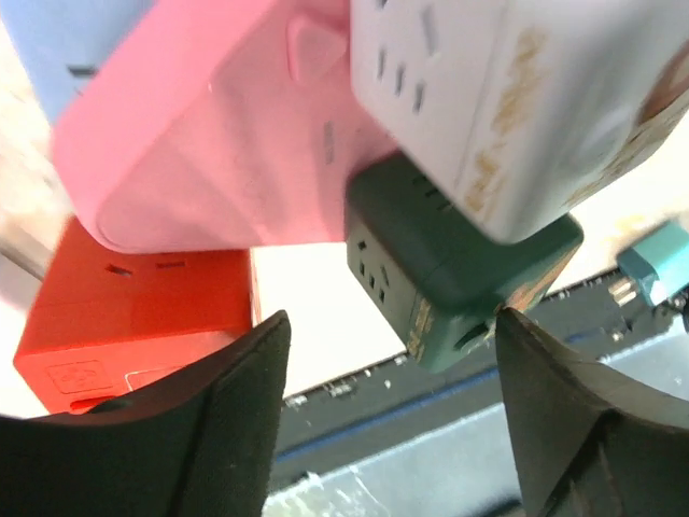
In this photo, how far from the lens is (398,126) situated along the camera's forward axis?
0.343 feet

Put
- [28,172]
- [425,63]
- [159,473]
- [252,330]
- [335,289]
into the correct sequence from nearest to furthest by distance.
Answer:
[159,473], [425,63], [252,330], [28,172], [335,289]

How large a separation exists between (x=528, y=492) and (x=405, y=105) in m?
0.097

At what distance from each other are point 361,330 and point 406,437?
15.3cm

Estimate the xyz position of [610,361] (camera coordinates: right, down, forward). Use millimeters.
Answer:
(240, 93, 394)

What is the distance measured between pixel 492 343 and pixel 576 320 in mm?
70

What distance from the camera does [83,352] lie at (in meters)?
0.128

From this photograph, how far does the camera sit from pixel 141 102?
0.366 feet

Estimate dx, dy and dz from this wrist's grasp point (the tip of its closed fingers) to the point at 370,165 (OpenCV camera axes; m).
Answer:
(-0.008, -0.049, 0.002)

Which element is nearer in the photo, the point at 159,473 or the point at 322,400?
the point at 159,473

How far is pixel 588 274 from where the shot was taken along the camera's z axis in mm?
308

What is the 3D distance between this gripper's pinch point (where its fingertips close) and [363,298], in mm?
123

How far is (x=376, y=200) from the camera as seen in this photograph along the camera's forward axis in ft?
0.472

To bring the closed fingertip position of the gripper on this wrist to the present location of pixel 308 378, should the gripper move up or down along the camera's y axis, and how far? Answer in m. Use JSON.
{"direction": "down", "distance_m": 0.060}

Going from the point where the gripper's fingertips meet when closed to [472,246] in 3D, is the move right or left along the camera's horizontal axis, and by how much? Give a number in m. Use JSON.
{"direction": "right", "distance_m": 0.021}

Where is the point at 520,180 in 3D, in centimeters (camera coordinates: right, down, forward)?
(3.1, -1.4, 7.9)

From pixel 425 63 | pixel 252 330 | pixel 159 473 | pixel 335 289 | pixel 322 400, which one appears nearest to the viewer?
pixel 159 473

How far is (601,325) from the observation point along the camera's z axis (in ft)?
1.148

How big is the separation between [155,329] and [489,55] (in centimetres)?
10.8

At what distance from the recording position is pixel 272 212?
0.145m

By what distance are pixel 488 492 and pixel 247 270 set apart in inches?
20.42

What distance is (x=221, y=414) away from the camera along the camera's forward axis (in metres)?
0.087

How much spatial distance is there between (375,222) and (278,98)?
0.153ft

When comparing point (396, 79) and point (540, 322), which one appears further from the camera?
point (540, 322)

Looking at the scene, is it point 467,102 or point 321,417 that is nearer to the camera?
point 467,102

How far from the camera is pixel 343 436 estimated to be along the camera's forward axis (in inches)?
14.25

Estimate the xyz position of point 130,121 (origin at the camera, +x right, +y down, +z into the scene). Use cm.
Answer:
(-4.9, -3.2, 11.3)
